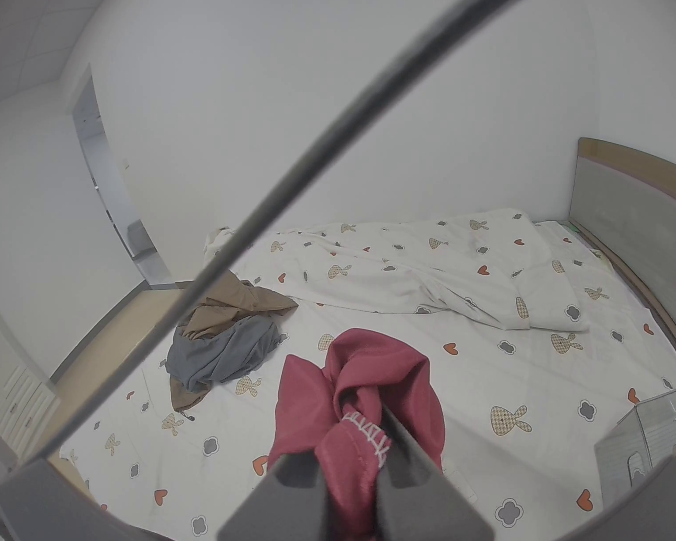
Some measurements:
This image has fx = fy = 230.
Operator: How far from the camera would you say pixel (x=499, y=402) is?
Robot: 347 mm
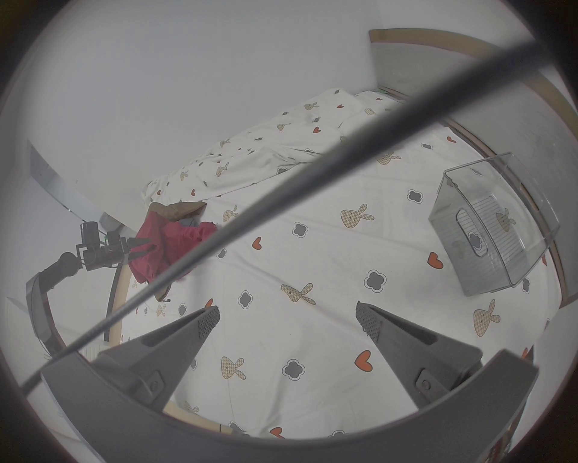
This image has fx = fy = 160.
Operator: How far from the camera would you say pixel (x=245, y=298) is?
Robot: 395 mm
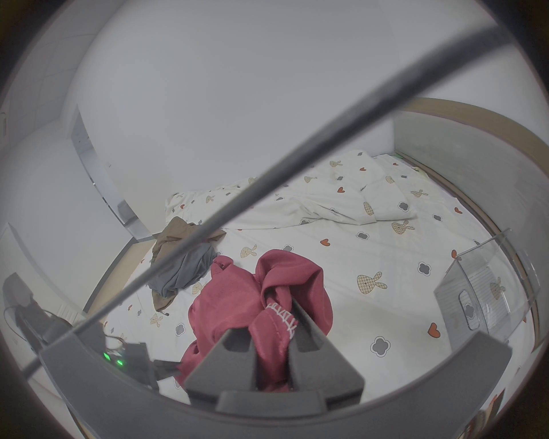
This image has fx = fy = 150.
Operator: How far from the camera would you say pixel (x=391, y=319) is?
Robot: 258 mm
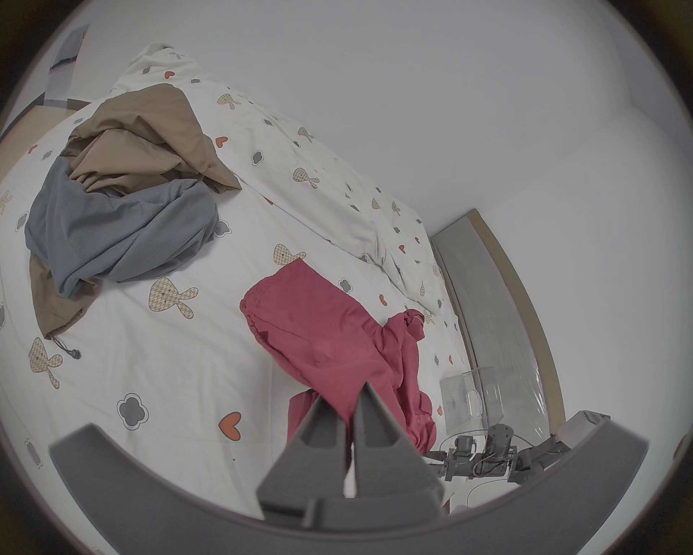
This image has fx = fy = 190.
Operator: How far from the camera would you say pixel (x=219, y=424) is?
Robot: 192 mm
